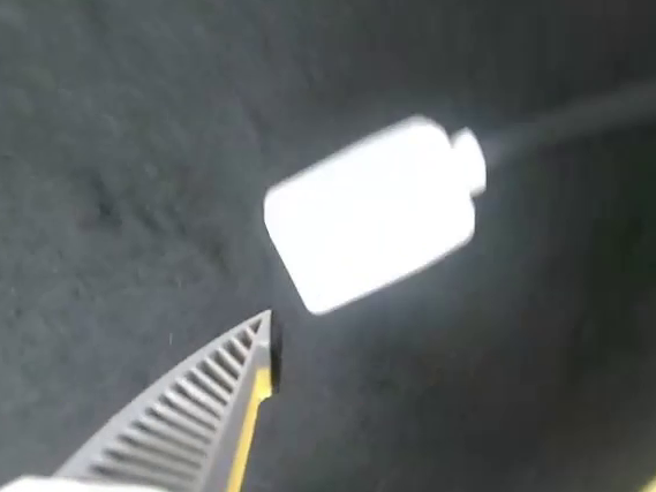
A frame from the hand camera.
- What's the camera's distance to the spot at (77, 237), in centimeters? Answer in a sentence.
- The camera is separated from the spot at (77, 237) by 15.1cm.
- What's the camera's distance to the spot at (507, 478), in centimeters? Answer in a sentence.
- The camera is separated from the spot at (507, 478) by 19.3cm.
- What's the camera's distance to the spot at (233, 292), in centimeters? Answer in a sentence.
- The camera is separated from the spot at (233, 292) by 16.0cm.
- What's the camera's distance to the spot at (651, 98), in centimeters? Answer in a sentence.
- The camera is separated from the spot at (651, 98) by 14.3cm.
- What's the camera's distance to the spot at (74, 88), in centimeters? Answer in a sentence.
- The camera is separated from the spot at (74, 88) by 13.5cm.
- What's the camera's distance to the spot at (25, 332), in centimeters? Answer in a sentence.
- The camera is separated from the spot at (25, 332) by 16.3cm.
